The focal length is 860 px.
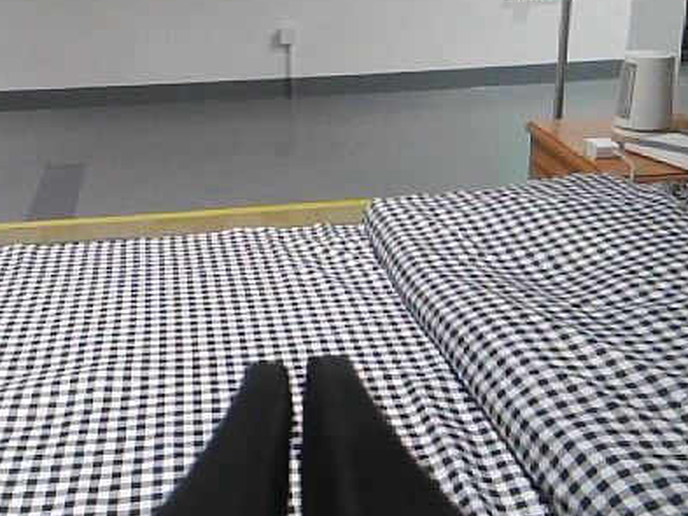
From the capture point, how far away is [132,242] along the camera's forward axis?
1.461 meters

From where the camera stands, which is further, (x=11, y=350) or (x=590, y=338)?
(x=11, y=350)

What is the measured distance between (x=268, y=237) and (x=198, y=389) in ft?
1.621

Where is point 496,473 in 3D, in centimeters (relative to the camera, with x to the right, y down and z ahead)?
(14.9, 21.1, 88.2)

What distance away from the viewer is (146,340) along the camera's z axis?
1.131 m

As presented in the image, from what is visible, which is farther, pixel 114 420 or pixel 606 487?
pixel 114 420

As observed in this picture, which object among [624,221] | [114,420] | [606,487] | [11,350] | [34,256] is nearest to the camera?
[606,487]

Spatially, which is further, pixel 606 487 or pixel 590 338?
pixel 590 338

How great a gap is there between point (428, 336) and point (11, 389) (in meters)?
0.515

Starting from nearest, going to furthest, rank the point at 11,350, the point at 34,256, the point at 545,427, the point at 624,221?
1. the point at 545,427
2. the point at 11,350
3. the point at 624,221
4. the point at 34,256

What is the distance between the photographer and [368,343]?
3.686 feet

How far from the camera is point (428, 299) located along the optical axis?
1157mm

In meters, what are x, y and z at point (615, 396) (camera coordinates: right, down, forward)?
(0.262, 0.133, 0.873)

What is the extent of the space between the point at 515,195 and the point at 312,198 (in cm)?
179.9

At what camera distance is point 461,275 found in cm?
118.4

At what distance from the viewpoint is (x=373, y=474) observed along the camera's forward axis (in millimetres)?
88

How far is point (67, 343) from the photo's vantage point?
1.119 meters

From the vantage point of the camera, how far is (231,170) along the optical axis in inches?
136.78

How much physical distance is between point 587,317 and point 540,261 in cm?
18.1

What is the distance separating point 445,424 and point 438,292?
241 mm

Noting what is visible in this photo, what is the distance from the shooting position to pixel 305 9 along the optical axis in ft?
14.805

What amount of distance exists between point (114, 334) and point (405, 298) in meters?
0.400

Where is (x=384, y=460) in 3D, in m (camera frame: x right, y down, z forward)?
(0.004, 0.021, 0.091)
